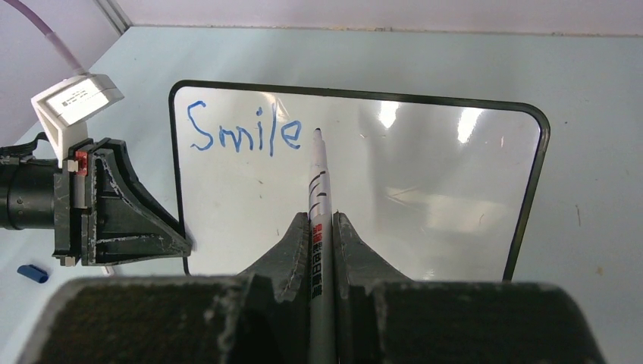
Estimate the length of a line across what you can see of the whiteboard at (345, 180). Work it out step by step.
Physical size ≈ 29.6 cm
Edges: (176, 177), (535, 185)
Size in pixels = sqrt((535 - 176)^2 + (185 - 177)^2) = 359 px
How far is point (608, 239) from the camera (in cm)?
32.3
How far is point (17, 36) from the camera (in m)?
0.597
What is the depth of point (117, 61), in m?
0.674
